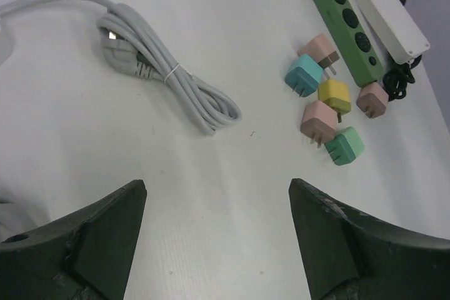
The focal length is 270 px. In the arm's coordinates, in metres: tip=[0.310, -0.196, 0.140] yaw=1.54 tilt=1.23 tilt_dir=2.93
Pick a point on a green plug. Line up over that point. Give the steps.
Green plug: pixel (345, 147)
Spot straight below the gripper: (158, 206)
Offset right in the picture ≈ 0.246 m
Offset up in the picture ≈ 0.087 m
Picture right, in the arm's axes = (cos(yaw), sin(yaw)) = (cos(1.54), sin(1.54)) = (0.031, 1.000)
Picture up, in the arm's axes = (-sin(yaw), cos(yaw)) = (-1.000, 0.031)
Move = offset right × picture right + offset up × picture up = 0.246 × (0.031, 1.000) + 0.087 × (-1.000, 0.031) = (-0.079, 0.249) m
Target = tip + move = (0.310, -0.196) + (-0.079, 0.249) = (0.231, 0.053) m
Length of the move = √((-0.079)² + 0.249²) = 0.261 m
Lined up already (within 0.02 m)? 0.261 ≥ 0.02, so no
